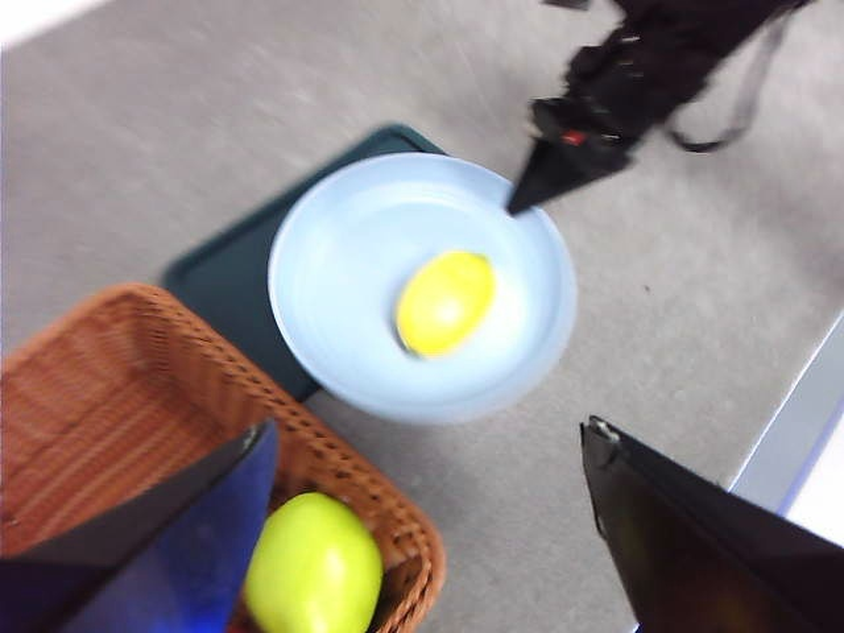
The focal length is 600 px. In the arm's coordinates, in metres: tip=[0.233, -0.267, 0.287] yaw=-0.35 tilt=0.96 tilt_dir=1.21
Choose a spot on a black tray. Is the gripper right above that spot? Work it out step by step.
Black tray: pixel (218, 280)
Going straight down, the gripper lands at: (427, 606)
Offset right in the image ≈ -0.169 m
Offset up in the image ≈ 0.248 m
Image right, in the arm's axes = (cos(yaw), sin(yaw)) = (cos(-0.35), sin(-0.35)) = (0.939, -0.343)
Image up, in the arm's axes = (-sin(yaw), cos(yaw)) = (0.343, 0.939)
Move = offset right × image right + offset up × image up = -0.169 × (0.939, -0.343) + 0.248 × (0.343, 0.939) = (-0.074, 0.291) m
New position = tip + move = (0.233, -0.267) + (-0.074, 0.291) = (0.159, 0.024) m
Distance to move = √((-0.074)² + 0.291²) = 0.300 m
Lined up (within 0.02 m)? 0.300 ≥ 0.02, so no
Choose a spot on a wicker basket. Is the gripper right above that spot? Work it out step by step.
Wicker basket: pixel (127, 389)
Going straight down, the gripper lands at: (427, 606)
Offset right in the image ≈ -0.213 m
Offset up in the image ≈ 0.149 m
Image right, in the arm's axes = (cos(yaw), sin(yaw)) = (cos(-0.35), sin(-0.35)) = (0.939, -0.343)
Image up, in the arm's axes = (-sin(yaw), cos(yaw)) = (0.343, 0.939)
Move = offset right × image right + offset up × image up = -0.213 × (0.939, -0.343) + 0.149 × (0.343, 0.939) = (-0.149, 0.213) m
New position = tip + move = (0.233, -0.267) + (-0.149, 0.213) = (0.084, -0.054) m
Distance to move = √((-0.149)² + 0.213²) = 0.260 m
Lined up (within 0.02 m)? 0.260 ≥ 0.02, so no
